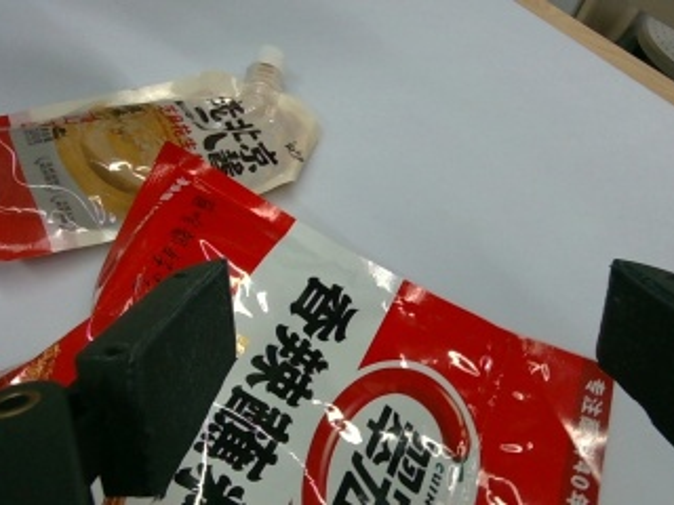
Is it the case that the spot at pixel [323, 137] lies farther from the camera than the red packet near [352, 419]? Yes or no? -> yes
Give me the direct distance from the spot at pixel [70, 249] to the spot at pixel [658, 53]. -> about 1930 mm
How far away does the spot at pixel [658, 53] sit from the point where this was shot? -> about 1503 mm
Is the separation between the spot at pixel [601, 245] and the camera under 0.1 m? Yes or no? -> no
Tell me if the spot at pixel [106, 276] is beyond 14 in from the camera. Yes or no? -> no
